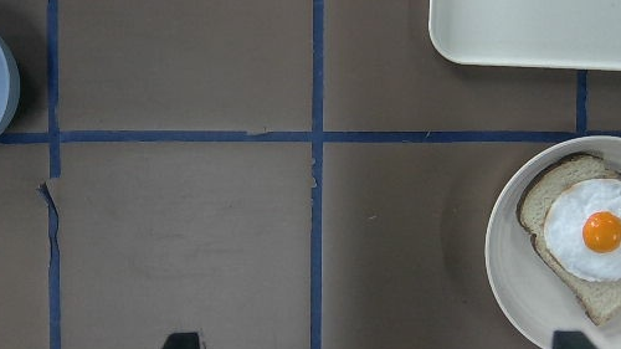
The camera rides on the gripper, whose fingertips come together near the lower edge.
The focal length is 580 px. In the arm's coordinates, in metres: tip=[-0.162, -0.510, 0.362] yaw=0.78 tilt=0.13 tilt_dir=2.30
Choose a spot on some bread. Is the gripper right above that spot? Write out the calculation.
Bread: pixel (600, 298)
Where the gripper would land: (341, 209)
Gap right in the image ≈ 0.229 m
Gap up in the image ≈ -0.081 m
Image right, in the arm's axes = (cos(yaw), sin(yaw)) = (cos(0.78), sin(0.78)) = (0.711, 0.703)
Image up, in the arm's axes = (-sin(yaw), cos(yaw)) = (-0.703, 0.711)
Move = gap right × image right + gap up × image up = 0.229 × (0.711, 0.703) + (-0.081) × (-0.703, 0.711) = (0.220, 0.103) m
Target = tip + move = (-0.162, -0.510) + (0.220, 0.103) = (0.058, -0.407) m
Length of the move = √(0.220² + 0.103²) = 0.243 m
Lined up (within 0.02 m)? 0.243 ≥ 0.02, so no
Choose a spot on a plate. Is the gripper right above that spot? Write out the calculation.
Plate: pixel (537, 302)
Where the gripper would land: (341, 209)
Gap right in the image ≈ 0.177 m
Gap up in the image ≈ -0.087 m
Image right, in the arm's axes = (cos(yaw), sin(yaw)) = (cos(0.78), sin(0.78)) = (0.711, 0.703)
Image up, in the arm's axes = (-sin(yaw), cos(yaw)) = (-0.703, 0.711)
Move = gap right × image right + gap up × image up = 0.177 × (0.711, 0.703) + (-0.087) × (-0.703, 0.711) = (0.187, 0.063) m
Target = tip + move = (-0.162, -0.510) + (0.187, 0.063) = (0.025, -0.447) m
Length of the move = √(0.187² + 0.063²) = 0.197 m
Lined up (within 0.02 m)? 0.197 ≥ 0.02, so no
